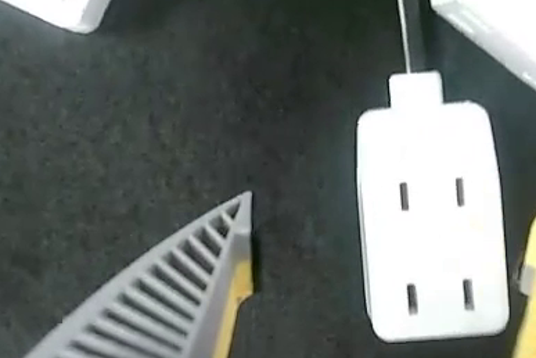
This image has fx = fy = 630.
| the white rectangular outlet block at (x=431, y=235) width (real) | 27 mm |
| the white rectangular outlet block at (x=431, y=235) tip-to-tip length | 53 mm |
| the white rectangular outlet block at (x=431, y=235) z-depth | 124 mm |
